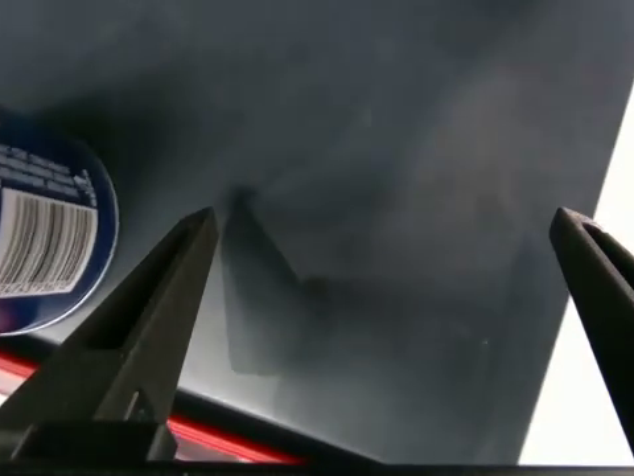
Query: The surface at 386,295 — depth? Round it.
Result: ~13cm
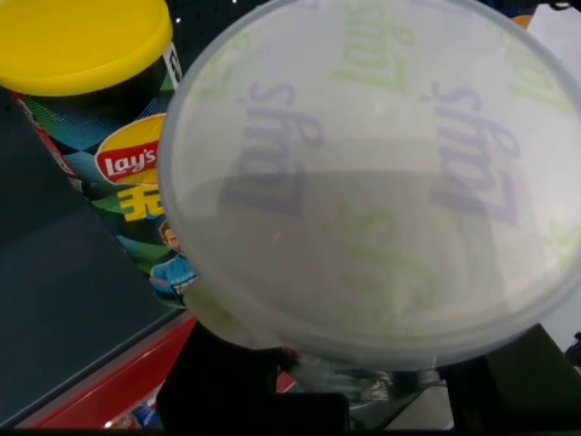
Query: The surface at 104,416 — depth? Round it.
Result: ~29cm
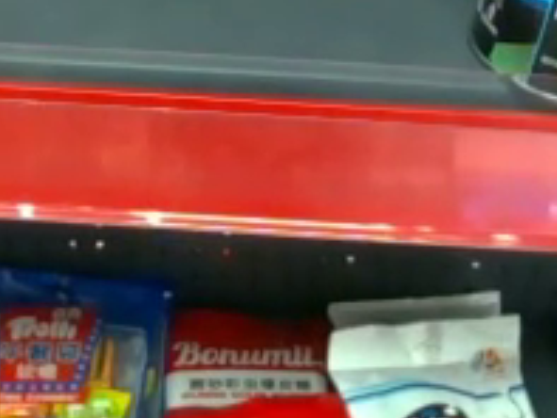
Query: The surface at 134,391 — depth? Round it.
Result: ~62cm
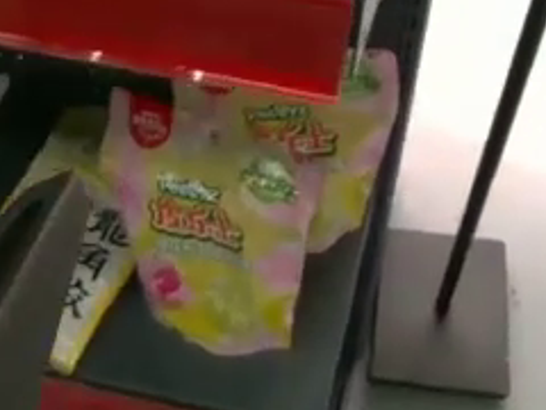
Query: The surface at 390,363 — depth? Round it.
Result: ~115cm
